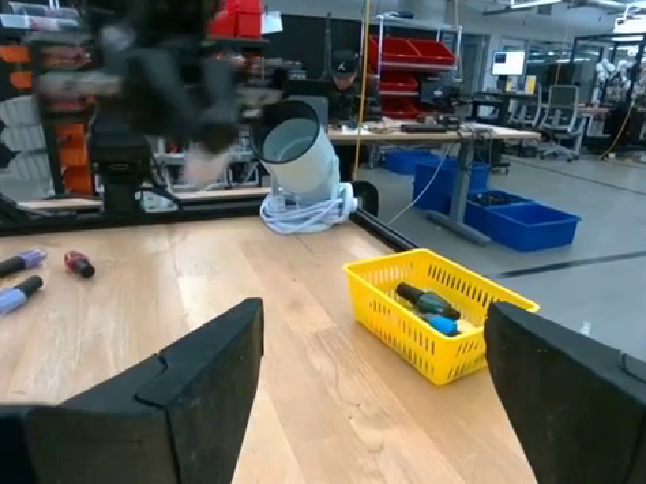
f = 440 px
Could you estimate how far the yellow tray at (x=444, y=356) is from the fingertips of the gripper?
A) 86 millimetres B) 443 millimetres C) 149 millimetres D) 257 millimetres
Answer: D)
